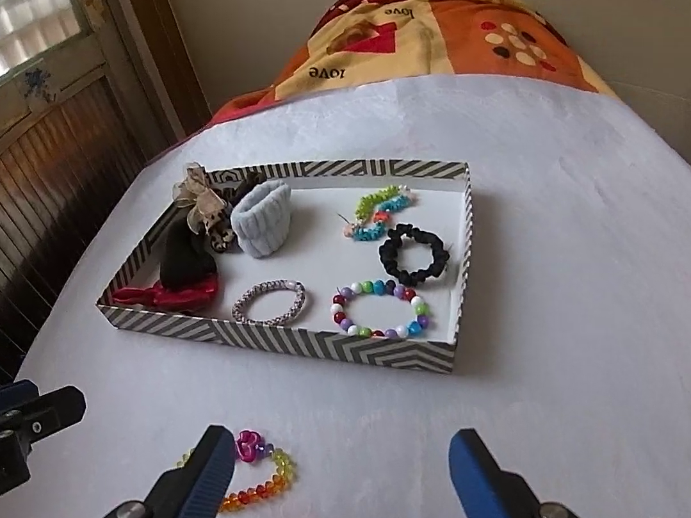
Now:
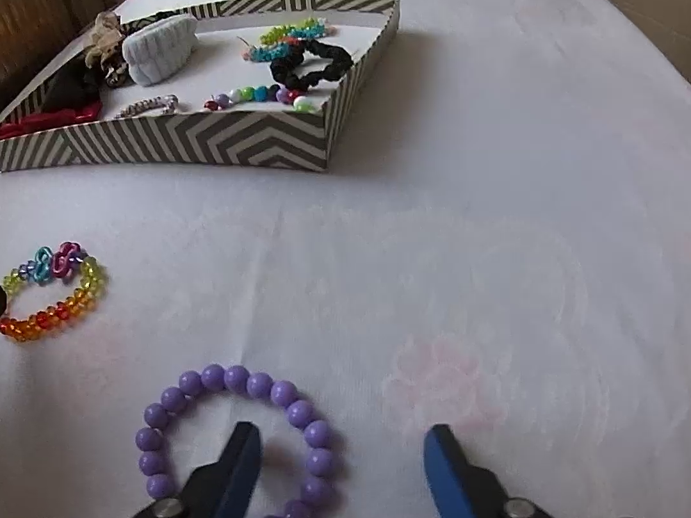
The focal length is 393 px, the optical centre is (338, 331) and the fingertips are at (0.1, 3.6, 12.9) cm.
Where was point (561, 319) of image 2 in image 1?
[612, 471]
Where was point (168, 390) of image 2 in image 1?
out of view
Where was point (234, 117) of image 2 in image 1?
[386, 342]
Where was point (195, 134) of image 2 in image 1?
[350, 347]
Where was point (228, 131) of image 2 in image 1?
[380, 349]
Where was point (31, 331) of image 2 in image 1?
[232, 505]
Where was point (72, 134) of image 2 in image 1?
[220, 327]
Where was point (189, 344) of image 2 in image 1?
[381, 516]
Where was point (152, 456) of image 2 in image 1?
out of view
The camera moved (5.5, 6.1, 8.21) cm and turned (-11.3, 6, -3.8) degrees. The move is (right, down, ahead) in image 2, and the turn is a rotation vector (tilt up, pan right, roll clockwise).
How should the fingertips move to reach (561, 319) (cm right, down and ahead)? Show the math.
Same point in image 1: (612, 471)
Lens distortion: too large to triangulate
Depth by eye ≈ 14.3 cm
Right of the camera ≈ 9.2 cm
Down from the camera ≈ -0.5 cm
From the fingertips = (right, down, depth) - fingertips = (9.2, -0.5, 14.3) - (0.1, 3.6, 12.9) = (9.1, -4.1, 1.4) cm
Between the fingers? no
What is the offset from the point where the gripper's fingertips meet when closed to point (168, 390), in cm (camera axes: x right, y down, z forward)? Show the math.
Same point in image 1: out of view, so can't triangulate
Depth by eye ≈ 13.3 cm
Right of the camera ≈ -6.2 cm
Down from the camera ≈ 2.1 cm
From the fingertips = (right, down, depth) - fingertips = (-6.2, 2.1, 13.3) - (0.1, 3.6, 12.9) = (-6.3, -1.5, 0.4) cm
Between the fingers? no
